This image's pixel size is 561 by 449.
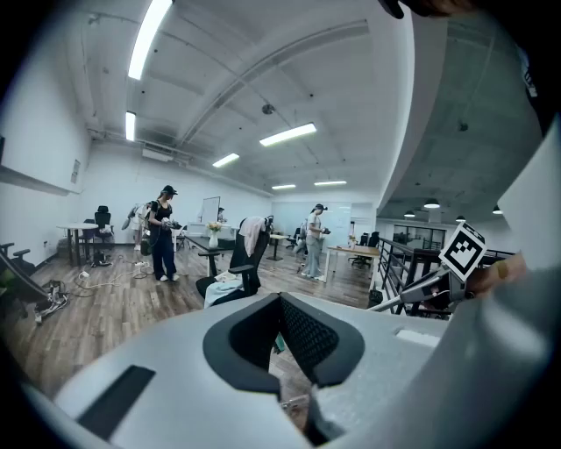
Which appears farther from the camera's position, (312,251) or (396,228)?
(396,228)

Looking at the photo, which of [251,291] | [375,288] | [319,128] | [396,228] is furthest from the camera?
[396,228]

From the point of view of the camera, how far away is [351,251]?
2249 millimetres

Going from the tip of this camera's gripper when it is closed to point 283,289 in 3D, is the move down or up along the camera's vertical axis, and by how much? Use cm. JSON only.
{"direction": "down", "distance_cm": 104.9}

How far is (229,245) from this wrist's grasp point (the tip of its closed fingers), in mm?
1631

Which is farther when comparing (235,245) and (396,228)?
(396,228)

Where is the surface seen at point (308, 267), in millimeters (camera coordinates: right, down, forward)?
(677, 954, 2842)

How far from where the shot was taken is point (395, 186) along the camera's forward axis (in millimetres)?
2283

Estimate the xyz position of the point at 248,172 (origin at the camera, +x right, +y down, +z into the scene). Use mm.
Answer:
(-1390, -2448, 5770)

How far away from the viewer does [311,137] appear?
333.0 cm

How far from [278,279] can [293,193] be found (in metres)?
4.730

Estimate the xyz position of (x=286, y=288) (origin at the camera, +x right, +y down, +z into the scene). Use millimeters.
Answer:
(129, 1100, 2152)

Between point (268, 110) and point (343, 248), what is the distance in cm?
273.0

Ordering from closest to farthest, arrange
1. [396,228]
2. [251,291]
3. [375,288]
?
[251,291] → [375,288] → [396,228]

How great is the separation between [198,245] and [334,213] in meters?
5.234

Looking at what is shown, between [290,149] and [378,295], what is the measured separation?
4479mm

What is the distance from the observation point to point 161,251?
168.4 cm

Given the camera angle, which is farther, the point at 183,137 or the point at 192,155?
the point at 192,155

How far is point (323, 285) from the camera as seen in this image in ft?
7.830

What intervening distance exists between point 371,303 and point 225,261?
3149 mm

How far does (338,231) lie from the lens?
527.5 cm

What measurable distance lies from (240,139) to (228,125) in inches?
26.63

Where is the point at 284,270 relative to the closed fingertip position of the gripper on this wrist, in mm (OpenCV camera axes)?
(131, 1046, 3004)

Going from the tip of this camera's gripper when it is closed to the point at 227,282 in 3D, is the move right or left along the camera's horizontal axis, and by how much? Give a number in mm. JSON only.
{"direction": "left", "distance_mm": 482}

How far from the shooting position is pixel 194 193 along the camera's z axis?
427.3 cm

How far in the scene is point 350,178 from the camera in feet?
17.053

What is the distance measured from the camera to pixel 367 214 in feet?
17.042
